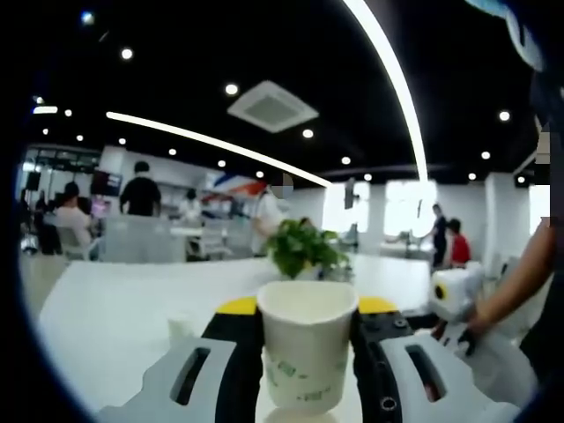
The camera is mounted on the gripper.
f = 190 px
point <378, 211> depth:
5262 mm
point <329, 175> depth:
5865 mm
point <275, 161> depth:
4570 mm
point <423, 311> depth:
218 mm
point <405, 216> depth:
4701 mm
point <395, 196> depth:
4974 mm
